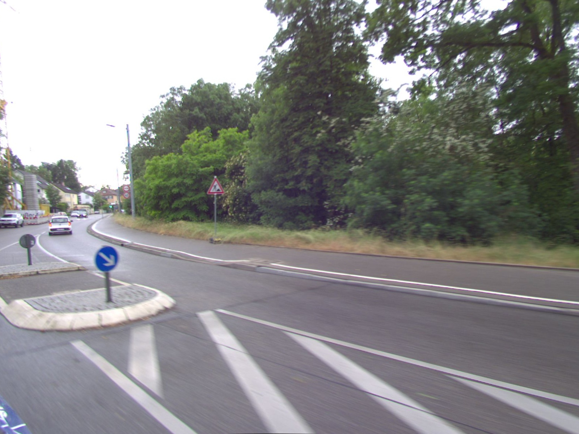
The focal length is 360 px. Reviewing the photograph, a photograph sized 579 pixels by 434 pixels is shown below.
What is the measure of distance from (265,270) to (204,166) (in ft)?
55.3

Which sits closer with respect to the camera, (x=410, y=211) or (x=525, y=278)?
(x=525, y=278)

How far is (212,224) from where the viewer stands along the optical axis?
2200 cm

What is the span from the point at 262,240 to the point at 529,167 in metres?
13.4

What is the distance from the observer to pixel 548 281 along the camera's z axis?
740cm

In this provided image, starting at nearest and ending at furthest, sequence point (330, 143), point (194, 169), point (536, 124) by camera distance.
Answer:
point (330, 143), point (536, 124), point (194, 169)

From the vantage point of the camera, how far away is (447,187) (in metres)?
12.8

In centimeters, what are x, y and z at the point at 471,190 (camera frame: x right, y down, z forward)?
(606, -87, 1230)

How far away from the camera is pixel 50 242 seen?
2278cm

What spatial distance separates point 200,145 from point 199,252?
1716cm

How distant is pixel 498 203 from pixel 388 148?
4.38 meters

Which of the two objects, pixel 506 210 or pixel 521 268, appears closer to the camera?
pixel 521 268

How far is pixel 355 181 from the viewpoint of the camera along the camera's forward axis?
47.7ft

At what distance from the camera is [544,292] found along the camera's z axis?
666 cm

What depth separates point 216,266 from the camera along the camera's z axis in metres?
11.7

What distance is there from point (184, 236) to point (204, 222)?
5.62 metres

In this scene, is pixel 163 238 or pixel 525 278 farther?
pixel 163 238

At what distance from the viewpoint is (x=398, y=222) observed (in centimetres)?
1363

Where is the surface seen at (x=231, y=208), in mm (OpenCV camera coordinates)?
(-4351, -637, 26585)

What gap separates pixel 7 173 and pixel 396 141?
4780 centimetres

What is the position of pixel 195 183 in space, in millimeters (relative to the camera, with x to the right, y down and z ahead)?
(-6525, -2243, 24692)

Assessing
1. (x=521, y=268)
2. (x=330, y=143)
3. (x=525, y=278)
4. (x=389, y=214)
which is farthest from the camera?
(x=330, y=143)

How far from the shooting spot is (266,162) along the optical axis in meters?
19.4
